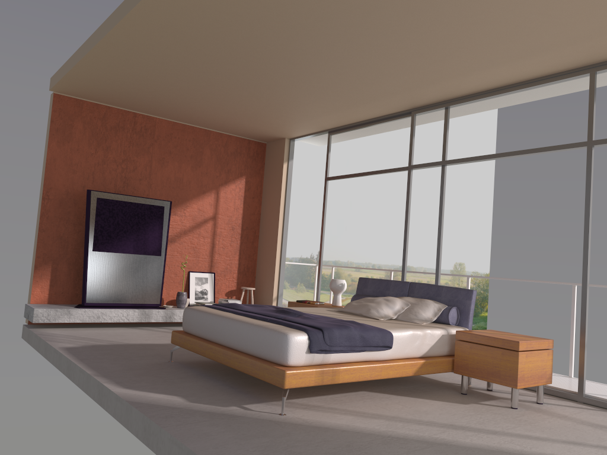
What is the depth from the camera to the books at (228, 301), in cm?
838.4
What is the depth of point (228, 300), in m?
8.379
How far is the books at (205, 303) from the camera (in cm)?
816.3
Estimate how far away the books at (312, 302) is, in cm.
689.9
